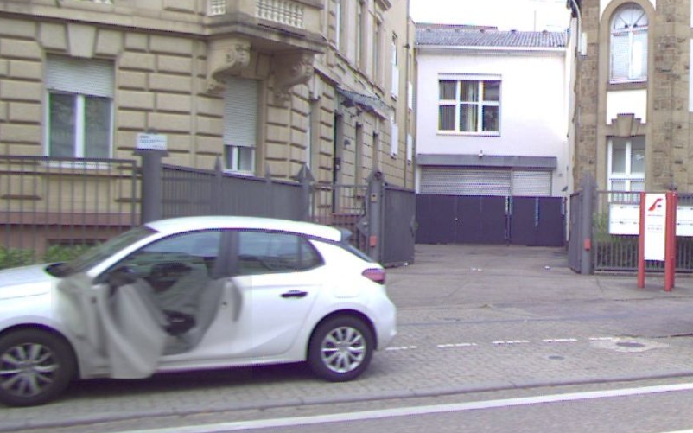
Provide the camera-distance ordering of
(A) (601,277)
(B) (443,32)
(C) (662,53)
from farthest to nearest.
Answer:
(B) (443,32)
(C) (662,53)
(A) (601,277)

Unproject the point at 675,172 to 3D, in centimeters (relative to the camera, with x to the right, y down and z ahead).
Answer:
(858, -112, 2124)

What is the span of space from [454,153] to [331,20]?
49.3 feet

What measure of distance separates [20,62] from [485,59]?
25655 mm

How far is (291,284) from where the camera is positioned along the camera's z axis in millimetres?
7960

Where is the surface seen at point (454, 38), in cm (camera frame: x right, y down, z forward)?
(495, -792, 3928)

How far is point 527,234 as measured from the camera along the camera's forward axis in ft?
116

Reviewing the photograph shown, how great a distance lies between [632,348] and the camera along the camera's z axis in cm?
942

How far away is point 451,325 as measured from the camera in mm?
10727

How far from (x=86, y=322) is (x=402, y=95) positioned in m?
30.7

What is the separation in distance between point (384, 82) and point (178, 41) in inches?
651

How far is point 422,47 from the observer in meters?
39.9

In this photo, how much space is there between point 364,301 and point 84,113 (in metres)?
11.4

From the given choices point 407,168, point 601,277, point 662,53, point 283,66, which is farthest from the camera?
point 407,168

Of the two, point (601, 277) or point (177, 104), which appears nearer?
point (601, 277)

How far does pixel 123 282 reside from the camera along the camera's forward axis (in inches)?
301

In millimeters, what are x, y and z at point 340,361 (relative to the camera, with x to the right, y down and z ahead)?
(-42, 1308, 8218)

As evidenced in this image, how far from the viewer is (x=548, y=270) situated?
56.6 ft

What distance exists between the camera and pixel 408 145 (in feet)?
130

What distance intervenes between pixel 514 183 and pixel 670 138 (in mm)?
17942

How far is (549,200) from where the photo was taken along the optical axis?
35.2 metres

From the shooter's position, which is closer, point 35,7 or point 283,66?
point 35,7
